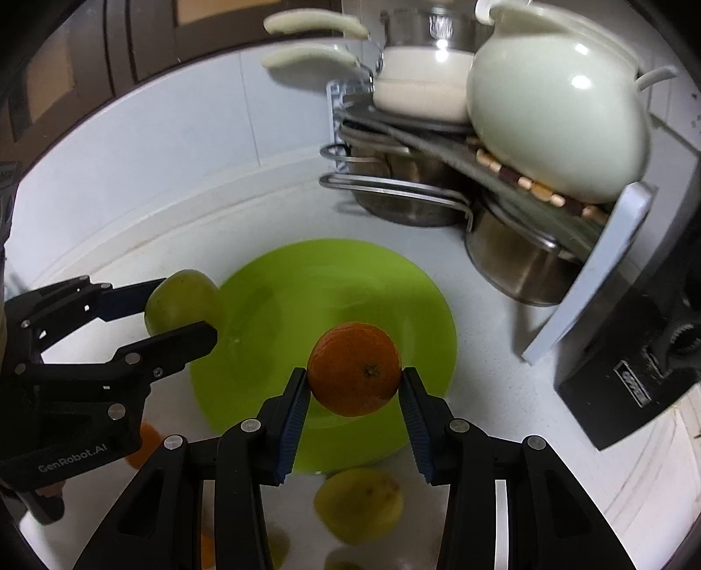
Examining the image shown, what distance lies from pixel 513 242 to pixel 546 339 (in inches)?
3.85

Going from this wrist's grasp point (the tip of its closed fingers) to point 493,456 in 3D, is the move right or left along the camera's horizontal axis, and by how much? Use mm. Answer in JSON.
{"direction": "right", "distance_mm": 41}

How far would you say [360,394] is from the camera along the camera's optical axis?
0.10m

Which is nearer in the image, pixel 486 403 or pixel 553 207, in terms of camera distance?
pixel 553 207

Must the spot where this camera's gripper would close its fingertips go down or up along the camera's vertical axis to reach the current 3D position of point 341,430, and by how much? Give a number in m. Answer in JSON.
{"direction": "down", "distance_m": 0.050}

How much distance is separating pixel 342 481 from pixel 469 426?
0.09 meters

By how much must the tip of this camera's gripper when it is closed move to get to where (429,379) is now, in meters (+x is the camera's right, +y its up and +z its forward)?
(0.052, -0.020, 0.055)

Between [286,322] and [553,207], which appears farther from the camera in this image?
[286,322]

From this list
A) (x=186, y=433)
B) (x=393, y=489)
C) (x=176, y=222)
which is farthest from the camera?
(x=176, y=222)

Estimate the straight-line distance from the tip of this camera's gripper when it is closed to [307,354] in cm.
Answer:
9.4

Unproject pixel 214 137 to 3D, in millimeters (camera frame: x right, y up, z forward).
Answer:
(-212, 247, 312)

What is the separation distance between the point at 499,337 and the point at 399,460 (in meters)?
0.14

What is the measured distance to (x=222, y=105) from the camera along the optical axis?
0.28m

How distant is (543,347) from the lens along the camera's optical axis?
0.16 metres

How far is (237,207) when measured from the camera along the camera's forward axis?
0.39 metres

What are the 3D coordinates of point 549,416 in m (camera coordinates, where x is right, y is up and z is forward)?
(0.163, -0.096, 0.168)

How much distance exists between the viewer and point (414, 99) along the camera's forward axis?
0.707 feet

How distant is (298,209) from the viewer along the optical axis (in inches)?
14.51

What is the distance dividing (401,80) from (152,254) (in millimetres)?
414

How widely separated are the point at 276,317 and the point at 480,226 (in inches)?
8.61

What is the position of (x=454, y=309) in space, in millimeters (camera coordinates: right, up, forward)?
(94, -7, 244)

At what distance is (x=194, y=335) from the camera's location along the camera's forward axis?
109 millimetres

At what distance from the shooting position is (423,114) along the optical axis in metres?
0.22

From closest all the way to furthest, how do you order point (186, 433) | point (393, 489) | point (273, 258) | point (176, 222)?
point (393, 489) < point (186, 433) < point (273, 258) < point (176, 222)

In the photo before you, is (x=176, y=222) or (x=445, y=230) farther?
(x=176, y=222)

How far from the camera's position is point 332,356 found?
0.11m

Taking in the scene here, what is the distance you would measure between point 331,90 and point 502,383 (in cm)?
41.8
